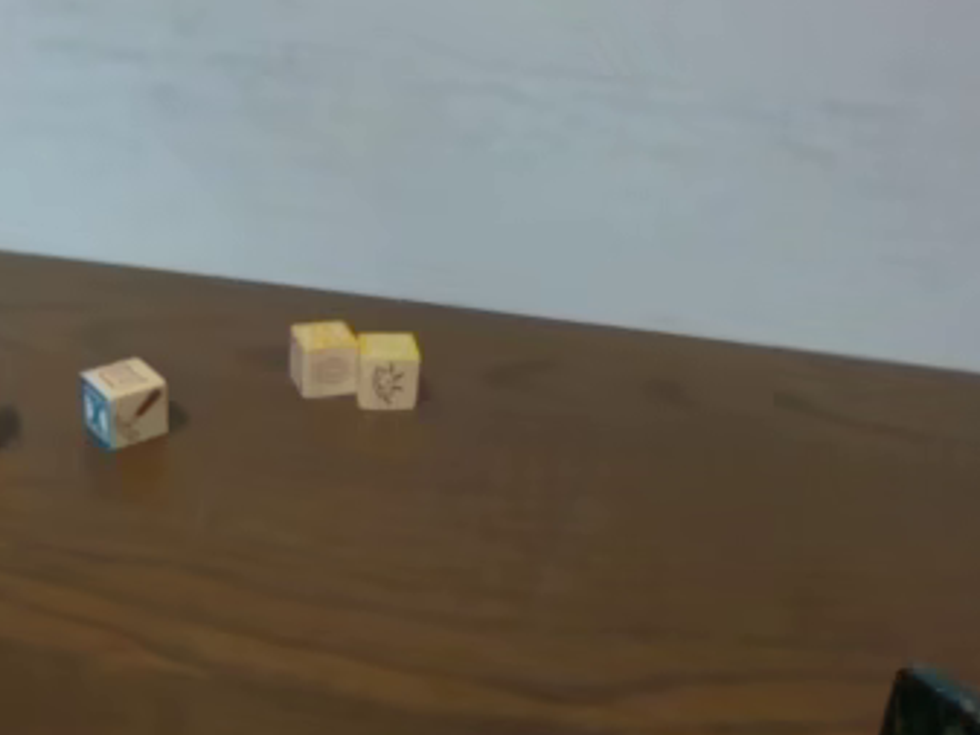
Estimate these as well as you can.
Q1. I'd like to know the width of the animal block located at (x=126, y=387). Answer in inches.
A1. 1.5 in.

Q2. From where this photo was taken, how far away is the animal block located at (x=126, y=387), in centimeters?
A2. 43.1 cm.

